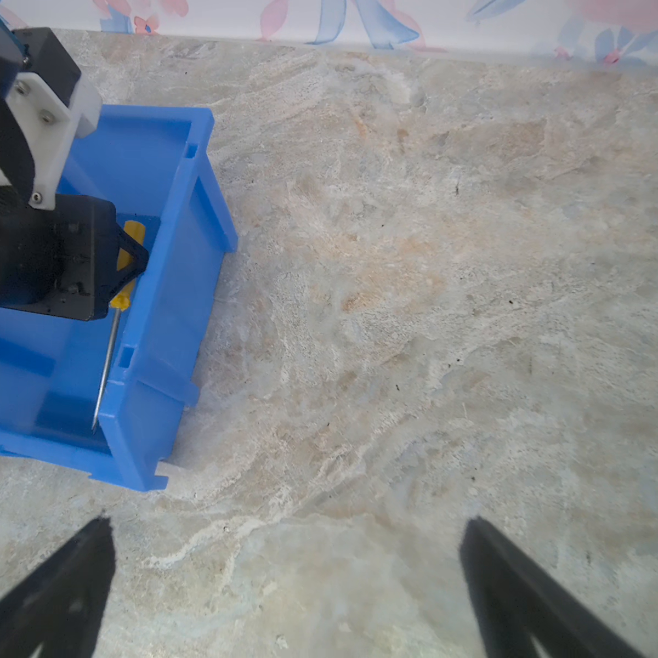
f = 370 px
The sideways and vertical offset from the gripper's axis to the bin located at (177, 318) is 8cm left and 3cm down.
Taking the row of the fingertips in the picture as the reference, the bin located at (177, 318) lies above it.
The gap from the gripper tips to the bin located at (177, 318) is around 20cm.
